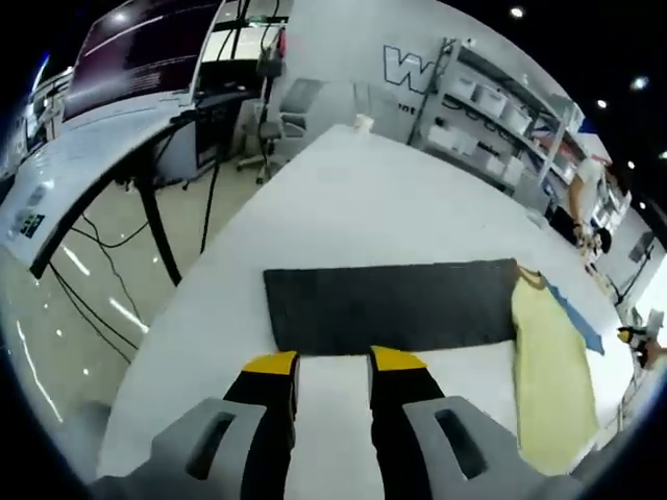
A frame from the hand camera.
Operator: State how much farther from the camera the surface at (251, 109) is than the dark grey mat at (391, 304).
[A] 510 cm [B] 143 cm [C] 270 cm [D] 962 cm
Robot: B
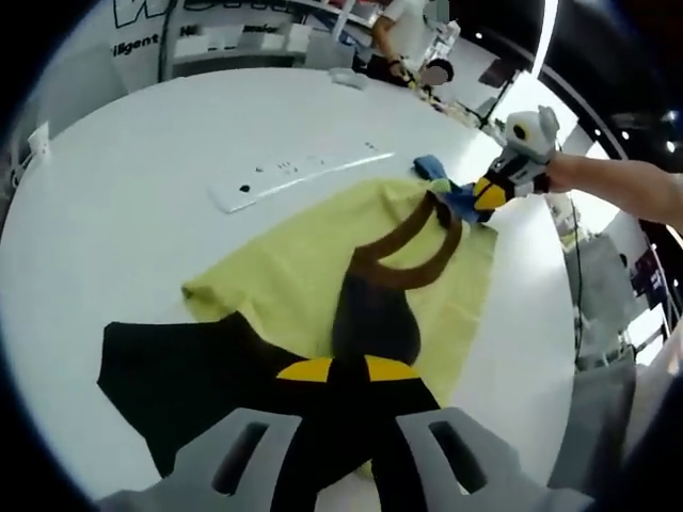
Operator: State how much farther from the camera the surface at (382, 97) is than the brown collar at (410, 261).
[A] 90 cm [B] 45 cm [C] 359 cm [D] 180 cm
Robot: B
